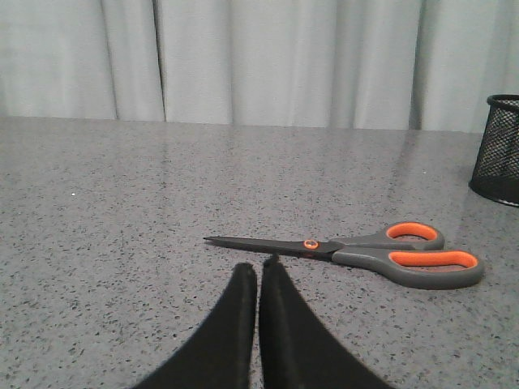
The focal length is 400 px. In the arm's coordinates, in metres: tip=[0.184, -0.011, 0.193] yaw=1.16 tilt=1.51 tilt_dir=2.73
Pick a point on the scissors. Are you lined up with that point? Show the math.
Scissors: at (365, 254)
Going straight down, the gripper lands: below the image
Offset right in the image ~ 0.083 m
Offset up in the image ~ 0.146 m
Image right, in the arm's axes = (cos(yaw), sin(yaw)) = (cos(1.16), sin(1.16)) = (0.399, 0.917)
Image up, in the arm's axes = (-sin(yaw), cos(yaw)) = (-0.917, 0.399)
Move = offset right * image right + offset up * image up = 0.083 * (0.399, 0.917) + 0.146 * (-0.917, 0.399) = (-0.101, 0.134) m
Goal = tip + move = (0.184, -0.011) + (-0.101, 0.134) = (0.083, 0.123) m
Distance to move = sqrt((-0.101)**2 + 0.134**2) = 0.168 m
Lined up (within 0.02 m)? 0.168 >= 0.02, so no
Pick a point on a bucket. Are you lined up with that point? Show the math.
Bucket: at (496, 149)
Going straight down, the gripper lands: below the image
Offset right in the image ~ 0.244 m
Offset up in the image ~ 0.285 m
Image right, in the arm's axes = (cos(yaw), sin(yaw)) = (cos(1.16), sin(1.16)) = (0.399, 0.917)
Image up, in the arm's axes = (-sin(yaw), cos(yaw)) = (-0.917, 0.399)
Move = offset right * image right + offset up * image up = 0.244 * (0.399, 0.917) + 0.285 * (-0.917, 0.399) = (-0.164, 0.337) m
Goal = tip + move = (0.184, -0.011) + (-0.164, 0.337) = (0.020, 0.326) m
Distance to move = sqrt((-0.164)**2 + 0.337**2) = 0.375 m
Lined up (within 0.02 m)? 0.375 >= 0.02, so no
